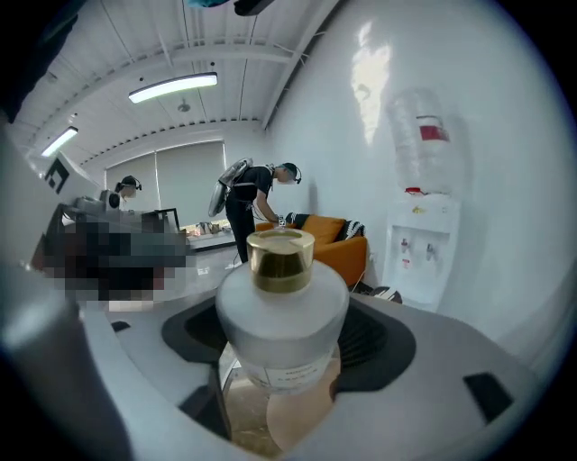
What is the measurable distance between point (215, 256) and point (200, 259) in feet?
1.005

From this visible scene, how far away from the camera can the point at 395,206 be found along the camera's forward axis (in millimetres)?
496

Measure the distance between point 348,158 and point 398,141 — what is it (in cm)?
62.9

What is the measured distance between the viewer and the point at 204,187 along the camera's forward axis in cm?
274.7

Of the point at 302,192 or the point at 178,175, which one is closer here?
the point at 302,192

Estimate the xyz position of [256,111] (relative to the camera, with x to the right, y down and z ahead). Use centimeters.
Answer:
(-69.7, -245.3, 234.1)

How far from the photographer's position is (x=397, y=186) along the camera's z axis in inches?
27.95

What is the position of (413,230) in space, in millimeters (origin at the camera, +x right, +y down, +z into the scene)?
(493, 19, 429)

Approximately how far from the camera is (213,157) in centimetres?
272.3

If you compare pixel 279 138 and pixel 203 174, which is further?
pixel 203 174

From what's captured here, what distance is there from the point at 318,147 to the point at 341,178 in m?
0.500

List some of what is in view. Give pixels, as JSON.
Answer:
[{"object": "small container", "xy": [281, 302]}]

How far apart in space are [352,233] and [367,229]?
0.403 ft

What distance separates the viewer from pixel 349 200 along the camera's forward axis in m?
1.139

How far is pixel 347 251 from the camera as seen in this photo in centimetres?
96.5

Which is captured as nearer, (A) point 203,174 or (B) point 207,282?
(B) point 207,282

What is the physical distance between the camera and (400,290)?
0.497 metres

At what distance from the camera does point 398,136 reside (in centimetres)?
43.5
